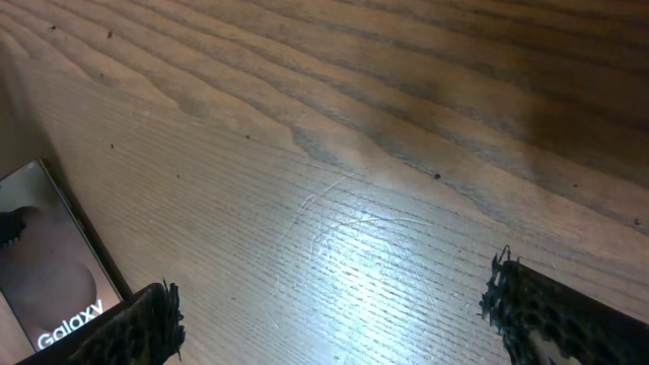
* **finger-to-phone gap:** 26 cm.
